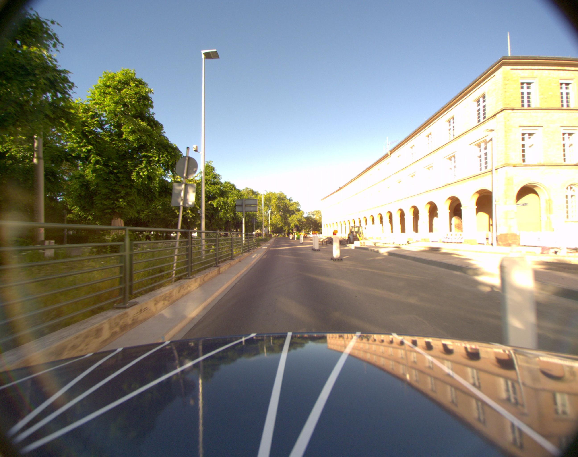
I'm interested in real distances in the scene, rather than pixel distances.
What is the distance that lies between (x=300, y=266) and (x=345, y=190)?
1831 inches

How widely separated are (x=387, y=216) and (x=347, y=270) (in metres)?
28.7

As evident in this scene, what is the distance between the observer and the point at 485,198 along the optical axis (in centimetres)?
1973

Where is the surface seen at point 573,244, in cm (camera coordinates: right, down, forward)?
(1685, 83, 1208)

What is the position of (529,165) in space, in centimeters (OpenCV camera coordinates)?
(1744, -472, 1480)

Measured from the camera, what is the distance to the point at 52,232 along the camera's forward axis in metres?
25.6

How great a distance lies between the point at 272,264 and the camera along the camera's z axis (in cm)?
1020

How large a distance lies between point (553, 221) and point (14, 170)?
34605mm

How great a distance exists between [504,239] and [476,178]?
5552 mm

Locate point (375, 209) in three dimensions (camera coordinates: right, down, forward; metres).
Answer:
(15.44, -3.89, 36.75)

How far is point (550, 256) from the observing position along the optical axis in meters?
10.6

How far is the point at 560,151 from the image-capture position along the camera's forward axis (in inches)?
585

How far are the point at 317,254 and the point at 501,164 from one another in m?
15.3

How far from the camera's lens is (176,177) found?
16.8ft

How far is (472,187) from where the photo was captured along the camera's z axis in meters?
17.6

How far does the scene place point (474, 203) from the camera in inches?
704

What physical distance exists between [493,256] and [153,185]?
893 inches

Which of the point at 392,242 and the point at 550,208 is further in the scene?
the point at 392,242

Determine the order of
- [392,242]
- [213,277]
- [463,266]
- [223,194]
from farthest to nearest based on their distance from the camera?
[223,194] > [392,242] > [463,266] > [213,277]

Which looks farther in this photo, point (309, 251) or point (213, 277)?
point (309, 251)

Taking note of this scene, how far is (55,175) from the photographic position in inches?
522

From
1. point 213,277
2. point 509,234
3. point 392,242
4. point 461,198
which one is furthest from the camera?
point 392,242
